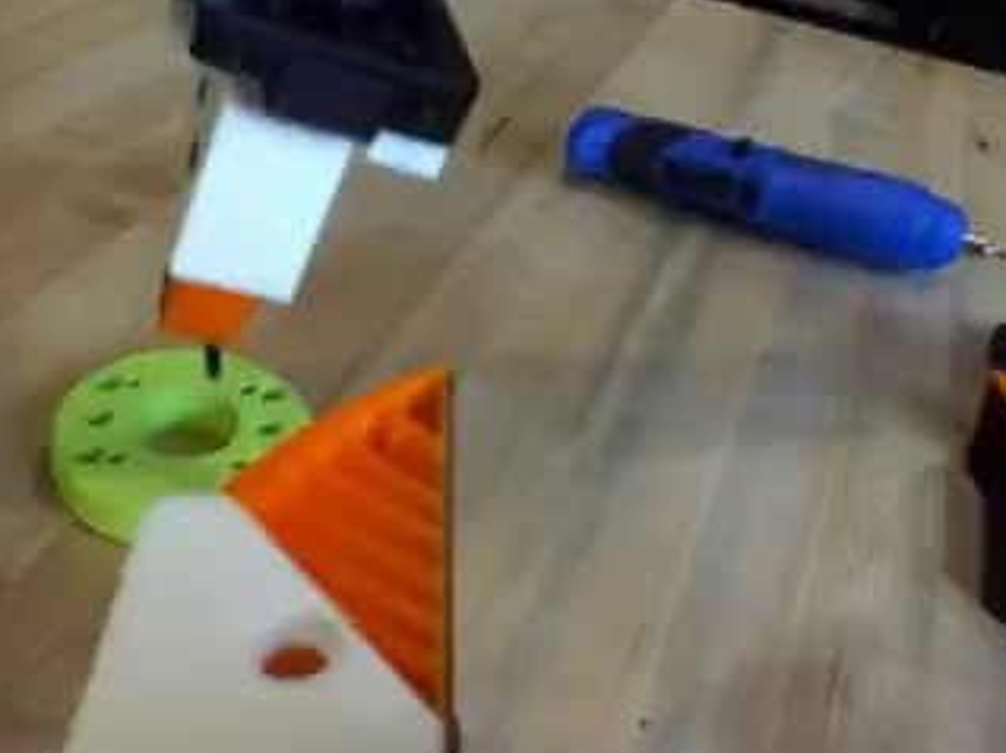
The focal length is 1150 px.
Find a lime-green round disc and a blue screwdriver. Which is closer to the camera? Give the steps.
Lime-green round disc: pixel (159, 435), depth ≈ 41.0 cm
Blue screwdriver: pixel (855, 213), depth ≈ 58.0 cm
Comparison: 41.0 < 58.0
Closer: lime-green round disc
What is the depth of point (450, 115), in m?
0.265
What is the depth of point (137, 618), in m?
0.120
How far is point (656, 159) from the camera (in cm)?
60.5
